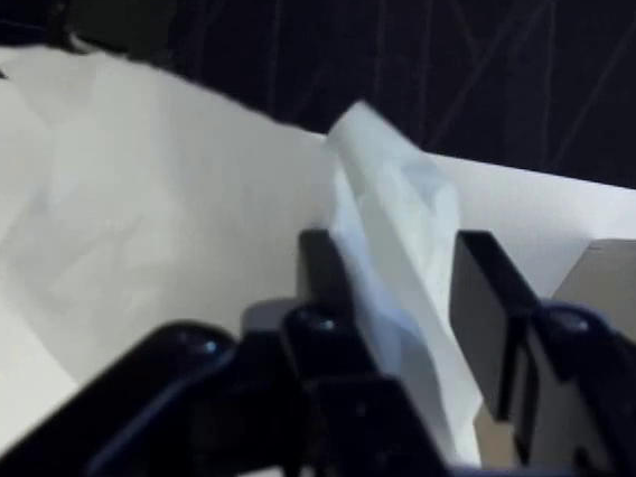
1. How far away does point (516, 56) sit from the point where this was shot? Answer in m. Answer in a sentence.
I'd say 1.39 m.
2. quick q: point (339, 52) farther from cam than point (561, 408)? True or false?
true
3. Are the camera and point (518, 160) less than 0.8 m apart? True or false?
false
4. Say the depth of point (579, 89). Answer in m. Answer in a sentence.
Point (579, 89) sits about 1.46 m away.
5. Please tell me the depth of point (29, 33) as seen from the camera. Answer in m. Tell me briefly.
Roughly 0.97 m.
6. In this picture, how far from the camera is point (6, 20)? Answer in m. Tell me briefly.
0.96 m from the camera.
